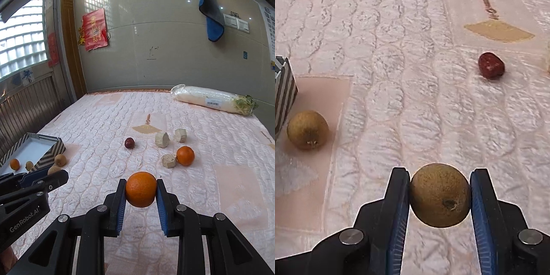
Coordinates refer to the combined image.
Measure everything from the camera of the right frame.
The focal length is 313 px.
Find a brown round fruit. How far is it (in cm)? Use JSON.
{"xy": [440, 195], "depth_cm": 10.9}
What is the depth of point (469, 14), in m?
0.34
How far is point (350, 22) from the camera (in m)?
0.31
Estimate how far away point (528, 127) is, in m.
0.23
